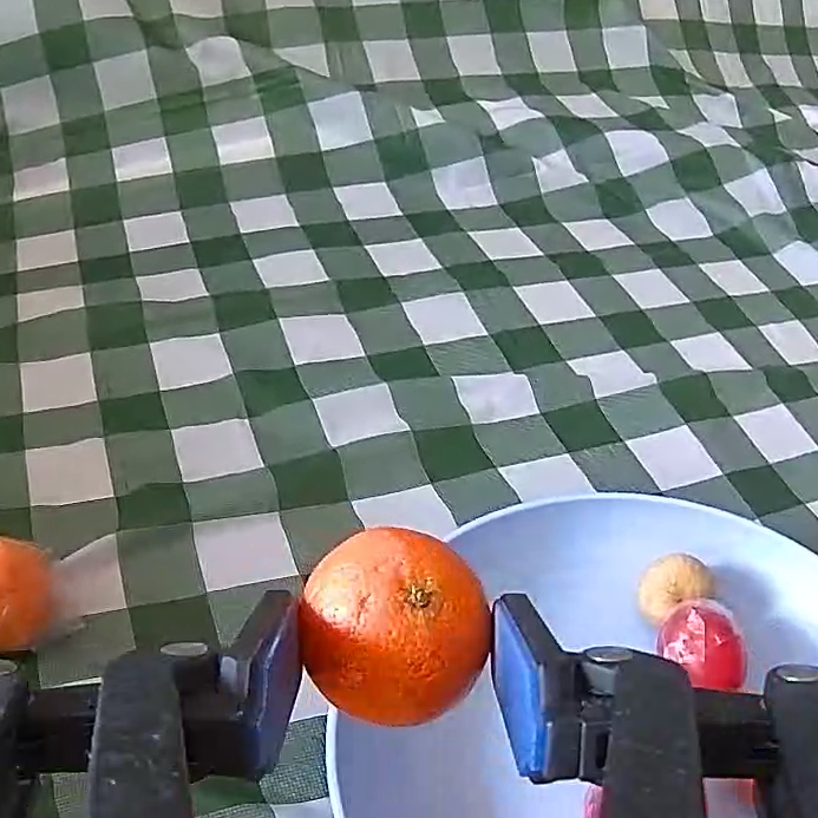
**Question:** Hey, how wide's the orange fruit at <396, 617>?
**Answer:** About 3.4 centimeters.

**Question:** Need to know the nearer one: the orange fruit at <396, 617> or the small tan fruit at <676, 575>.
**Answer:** The orange fruit.

